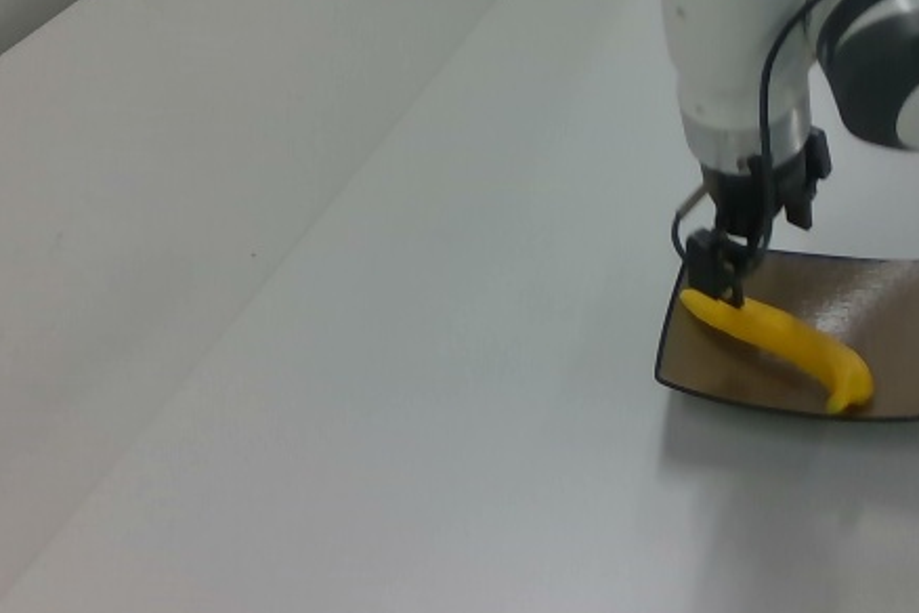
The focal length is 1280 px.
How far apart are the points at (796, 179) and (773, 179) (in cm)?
2.6
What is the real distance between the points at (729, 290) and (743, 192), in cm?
11.3
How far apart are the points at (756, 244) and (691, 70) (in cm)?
20.1
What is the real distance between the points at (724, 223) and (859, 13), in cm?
23.3
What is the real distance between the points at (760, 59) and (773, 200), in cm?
15.2
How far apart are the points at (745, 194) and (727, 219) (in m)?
0.04
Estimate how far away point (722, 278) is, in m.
0.96
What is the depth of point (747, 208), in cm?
92.4
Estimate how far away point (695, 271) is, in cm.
96.9
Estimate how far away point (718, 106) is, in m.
0.83
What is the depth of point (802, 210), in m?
1.03
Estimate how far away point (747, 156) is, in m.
0.86
